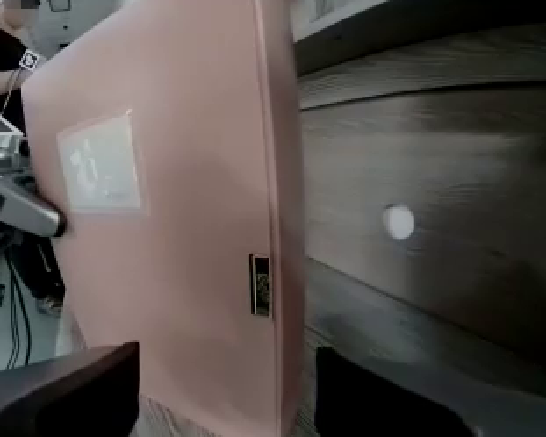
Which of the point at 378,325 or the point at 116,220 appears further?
the point at 378,325

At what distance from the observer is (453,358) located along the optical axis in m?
0.258

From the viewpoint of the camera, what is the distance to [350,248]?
17.15 inches

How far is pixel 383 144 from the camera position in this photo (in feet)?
1.139

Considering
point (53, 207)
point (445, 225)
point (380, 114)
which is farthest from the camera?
point (380, 114)

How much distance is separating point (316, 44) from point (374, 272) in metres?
0.322

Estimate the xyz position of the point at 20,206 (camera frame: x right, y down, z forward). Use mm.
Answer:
(-204, -11, 157)

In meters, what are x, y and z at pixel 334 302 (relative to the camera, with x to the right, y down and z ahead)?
(0.092, 0.123, 0.384)

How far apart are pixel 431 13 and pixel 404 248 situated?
276mm

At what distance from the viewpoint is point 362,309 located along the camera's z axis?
14.20 inches

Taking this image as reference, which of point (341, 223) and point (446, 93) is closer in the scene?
point (446, 93)

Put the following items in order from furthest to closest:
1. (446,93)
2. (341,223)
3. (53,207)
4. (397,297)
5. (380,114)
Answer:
1. (341,223)
2. (397,297)
3. (380,114)
4. (446,93)
5. (53,207)

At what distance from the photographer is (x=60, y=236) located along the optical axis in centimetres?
18.0

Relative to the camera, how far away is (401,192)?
344 millimetres

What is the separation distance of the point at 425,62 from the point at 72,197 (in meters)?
0.368

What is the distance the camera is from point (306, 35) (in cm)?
23.5

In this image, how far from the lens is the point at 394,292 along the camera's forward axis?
14.83 inches

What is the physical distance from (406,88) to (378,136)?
75 mm

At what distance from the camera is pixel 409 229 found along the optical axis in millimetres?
344

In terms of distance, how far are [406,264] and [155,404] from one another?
0.351 meters

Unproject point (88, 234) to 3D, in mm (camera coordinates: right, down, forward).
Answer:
(-140, 12, 172)

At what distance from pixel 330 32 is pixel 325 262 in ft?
1.207

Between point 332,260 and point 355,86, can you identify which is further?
point 332,260
